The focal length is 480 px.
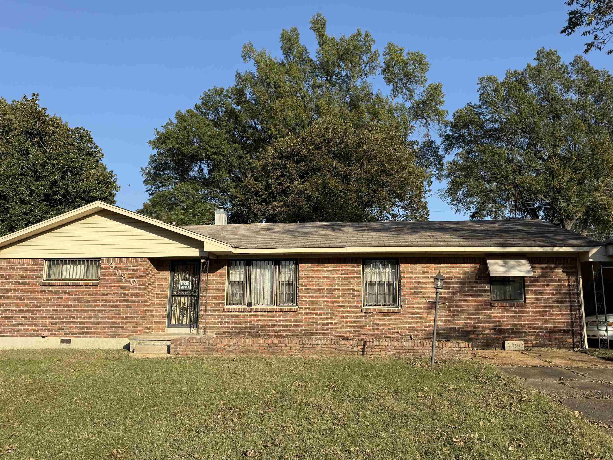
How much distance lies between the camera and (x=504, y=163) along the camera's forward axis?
1315 inches

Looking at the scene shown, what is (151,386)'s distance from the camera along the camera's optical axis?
8599mm

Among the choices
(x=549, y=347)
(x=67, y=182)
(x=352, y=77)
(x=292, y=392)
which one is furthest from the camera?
(x=352, y=77)

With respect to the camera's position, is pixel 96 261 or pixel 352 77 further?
pixel 352 77

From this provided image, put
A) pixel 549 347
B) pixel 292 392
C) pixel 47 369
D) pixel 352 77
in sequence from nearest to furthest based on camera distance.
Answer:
pixel 292 392 → pixel 47 369 → pixel 549 347 → pixel 352 77

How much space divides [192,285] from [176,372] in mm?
5192

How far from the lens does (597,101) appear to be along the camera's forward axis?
34.5 meters

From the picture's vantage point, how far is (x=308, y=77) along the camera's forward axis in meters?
38.3

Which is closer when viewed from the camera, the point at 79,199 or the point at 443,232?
the point at 443,232

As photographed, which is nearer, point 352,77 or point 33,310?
point 33,310

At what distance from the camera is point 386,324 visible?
44.0 feet

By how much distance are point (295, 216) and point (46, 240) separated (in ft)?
52.4

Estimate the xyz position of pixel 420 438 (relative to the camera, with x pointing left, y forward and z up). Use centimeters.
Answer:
(-134, 569, -246)

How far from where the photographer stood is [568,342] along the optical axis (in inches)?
515

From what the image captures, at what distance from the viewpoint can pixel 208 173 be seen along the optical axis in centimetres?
3626

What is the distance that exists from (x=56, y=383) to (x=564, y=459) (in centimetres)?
856

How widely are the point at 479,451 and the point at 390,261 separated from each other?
8.66m

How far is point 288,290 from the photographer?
552 inches

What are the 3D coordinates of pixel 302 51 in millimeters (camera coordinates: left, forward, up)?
(337, 38871, 14280)

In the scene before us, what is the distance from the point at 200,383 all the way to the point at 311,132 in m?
22.1

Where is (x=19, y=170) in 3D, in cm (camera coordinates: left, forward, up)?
(1769, 2948, 365)

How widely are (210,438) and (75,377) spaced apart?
5.19m

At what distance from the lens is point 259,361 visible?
1045cm
